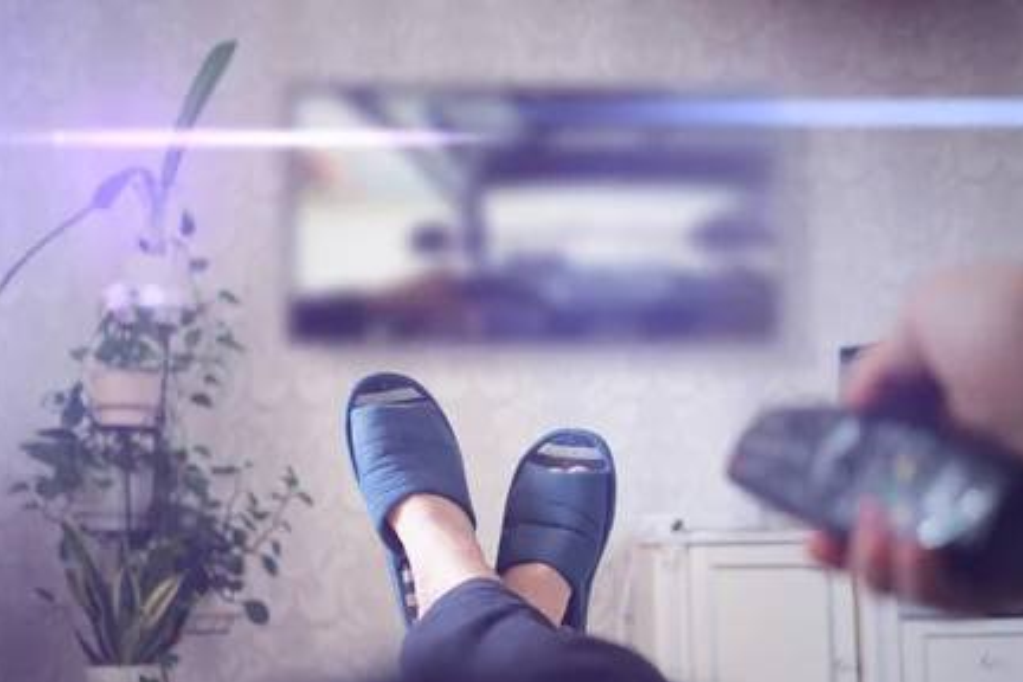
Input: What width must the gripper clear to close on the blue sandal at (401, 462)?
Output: About 98 mm
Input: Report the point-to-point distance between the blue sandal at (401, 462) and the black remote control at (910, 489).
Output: About 731 mm
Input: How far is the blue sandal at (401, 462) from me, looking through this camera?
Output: About 1307 mm
